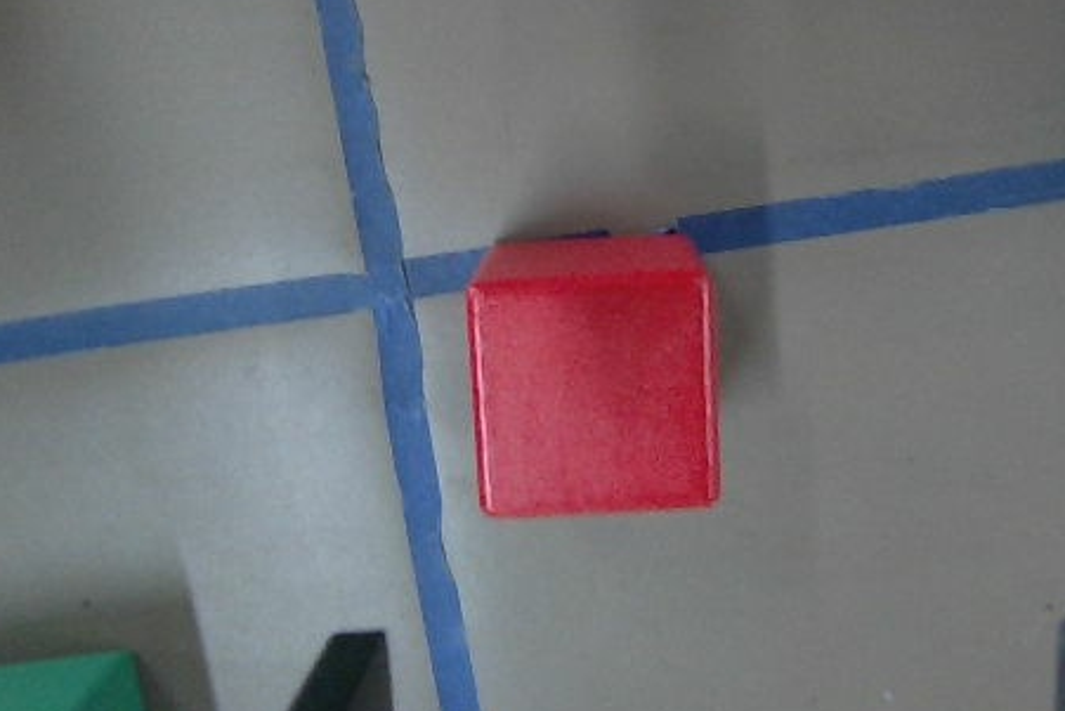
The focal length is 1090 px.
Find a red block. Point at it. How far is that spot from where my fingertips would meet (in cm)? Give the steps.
Where the fingertips would meet: pixel (718, 655), depth ~ 16.0 cm
Red block: pixel (591, 334), depth ~ 21.5 cm
Forward = object depth - fingertip depth = 21.5 - 16.0 = 5.5 cm
Right of the fingertips ~ -2.1 cm
Down from the fingertips ~ -4.2 cm
Distance = sqrt(forward**2 + right**2 + down**2) = sqrt(5.5**2 + (-2.1)**2 + (-4.2)**2) = 7.2 cm
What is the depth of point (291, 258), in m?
0.260
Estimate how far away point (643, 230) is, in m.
0.262
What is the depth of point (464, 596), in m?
0.275
